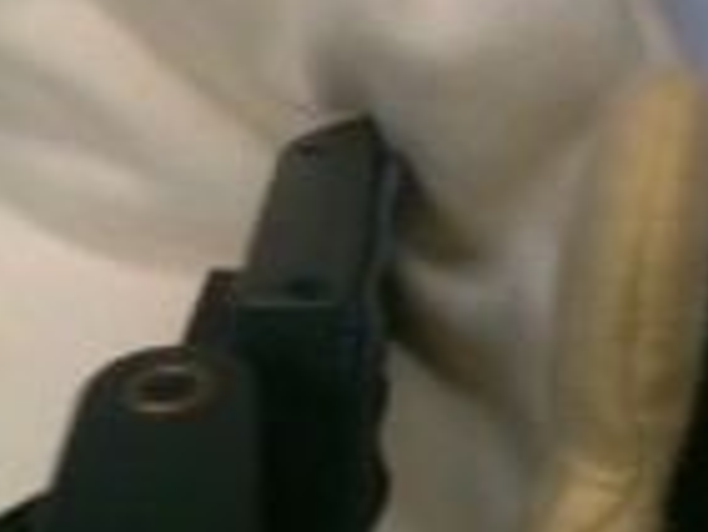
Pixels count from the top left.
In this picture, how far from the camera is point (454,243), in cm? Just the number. 8.8
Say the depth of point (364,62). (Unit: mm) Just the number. 85
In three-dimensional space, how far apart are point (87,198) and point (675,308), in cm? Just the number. 5.6
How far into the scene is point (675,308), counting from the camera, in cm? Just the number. 6.7
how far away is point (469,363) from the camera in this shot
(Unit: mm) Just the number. 88
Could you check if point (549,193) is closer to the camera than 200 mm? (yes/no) Yes.
